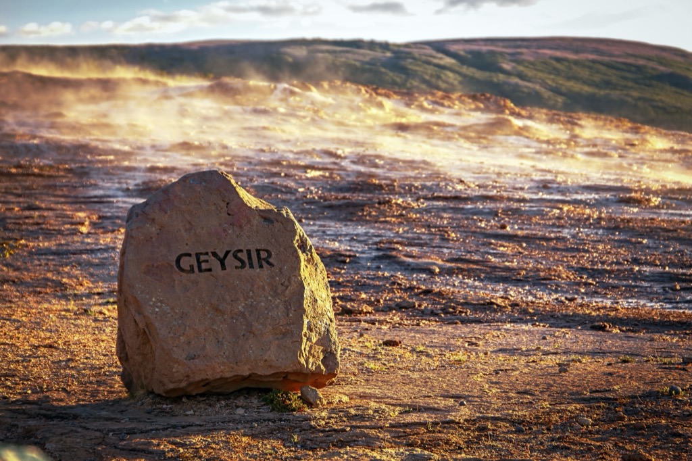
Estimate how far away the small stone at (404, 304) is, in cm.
1063.3
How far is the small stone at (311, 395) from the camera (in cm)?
589.5
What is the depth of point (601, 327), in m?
9.38
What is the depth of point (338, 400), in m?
5.99
